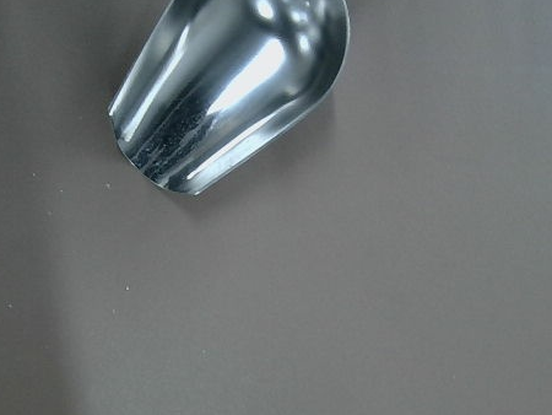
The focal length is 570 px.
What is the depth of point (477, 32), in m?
0.354
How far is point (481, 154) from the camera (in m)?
0.359
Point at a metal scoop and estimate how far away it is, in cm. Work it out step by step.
Position in the image: (242, 53)
Edges: (168, 8), (318, 102)
Size in the image = √((318 - 168)² + (102 - 8)²) = 177 px
Physical size ≈ 9.7 cm
Depth = focal length · physical size / size in the image = 570 · 9.7 / 177 = 31.2 cm
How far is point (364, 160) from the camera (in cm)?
35.3
